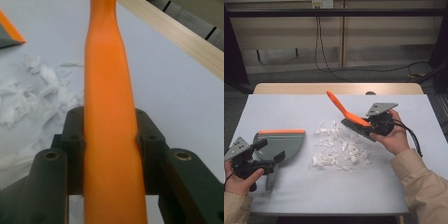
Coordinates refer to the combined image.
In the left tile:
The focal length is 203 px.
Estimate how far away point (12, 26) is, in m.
0.289
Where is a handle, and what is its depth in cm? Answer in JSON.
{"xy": [109, 116], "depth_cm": 8.6}
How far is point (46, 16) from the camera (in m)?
0.315
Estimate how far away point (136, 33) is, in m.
0.315
